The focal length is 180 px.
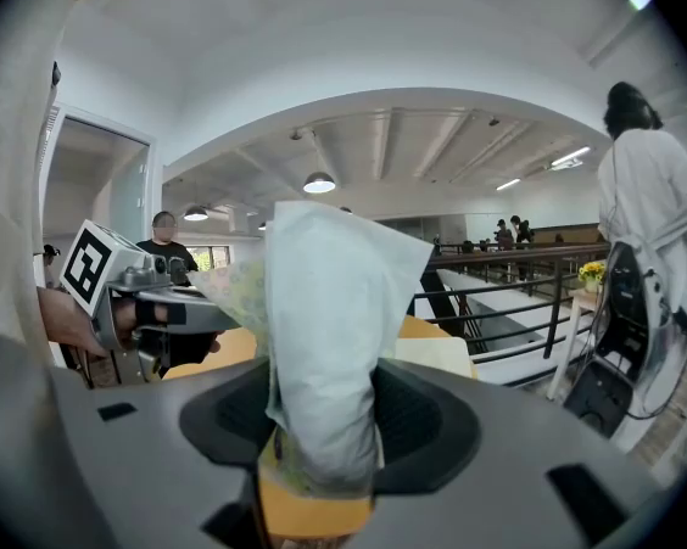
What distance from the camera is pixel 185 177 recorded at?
3026 millimetres

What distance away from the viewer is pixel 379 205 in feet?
19.508

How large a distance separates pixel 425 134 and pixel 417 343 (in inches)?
190.60

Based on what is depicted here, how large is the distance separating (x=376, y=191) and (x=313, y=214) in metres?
6.529

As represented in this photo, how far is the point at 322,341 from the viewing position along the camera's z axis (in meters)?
0.076

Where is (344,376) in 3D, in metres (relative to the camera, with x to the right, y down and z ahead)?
(0.001, 0.045, 0.075)

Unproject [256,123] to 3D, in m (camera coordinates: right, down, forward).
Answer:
(-0.648, -1.170, 1.075)

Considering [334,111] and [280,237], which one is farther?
[334,111]

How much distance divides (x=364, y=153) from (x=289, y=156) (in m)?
1.864

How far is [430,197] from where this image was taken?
18.860 ft

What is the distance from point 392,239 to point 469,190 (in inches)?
294.89

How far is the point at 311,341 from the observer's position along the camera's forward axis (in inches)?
2.96

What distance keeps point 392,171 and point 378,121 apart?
2.434 m

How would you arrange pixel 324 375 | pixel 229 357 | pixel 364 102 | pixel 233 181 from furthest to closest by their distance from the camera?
pixel 233 181
pixel 364 102
pixel 229 357
pixel 324 375

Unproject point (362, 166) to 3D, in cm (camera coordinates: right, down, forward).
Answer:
(56.7, -302.1, 468.7)

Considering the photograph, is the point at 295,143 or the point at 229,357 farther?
the point at 295,143

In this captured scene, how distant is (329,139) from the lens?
11.113 feet

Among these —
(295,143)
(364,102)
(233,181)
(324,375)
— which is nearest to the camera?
(324,375)

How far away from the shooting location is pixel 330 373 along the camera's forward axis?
0.074 m

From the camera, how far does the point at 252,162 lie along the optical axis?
133.09 inches

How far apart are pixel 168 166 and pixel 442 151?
5.641m

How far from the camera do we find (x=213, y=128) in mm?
1098

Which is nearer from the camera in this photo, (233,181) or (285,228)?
(285,228)
